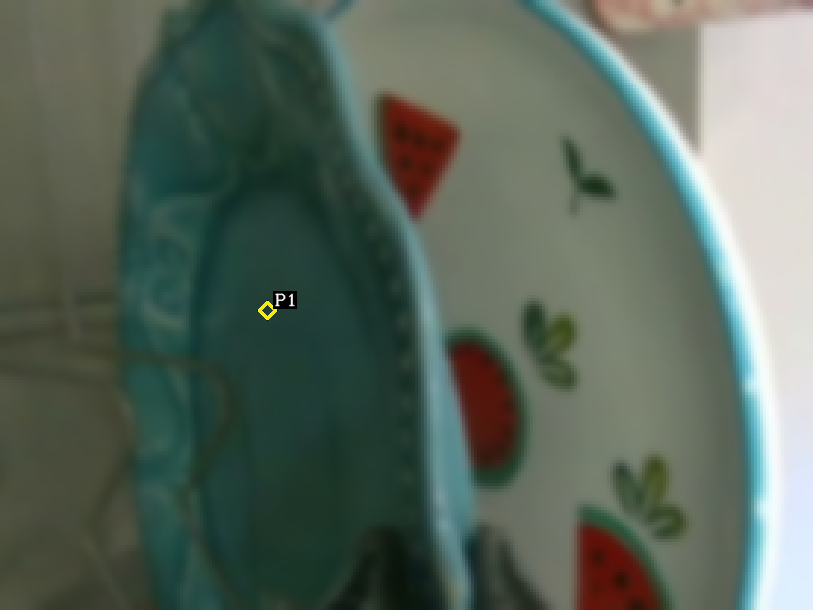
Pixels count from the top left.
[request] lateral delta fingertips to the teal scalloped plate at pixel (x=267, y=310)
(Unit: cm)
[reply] Left: 3.8 centimeters
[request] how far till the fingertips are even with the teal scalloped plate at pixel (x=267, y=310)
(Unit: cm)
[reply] 5.6 centimeters
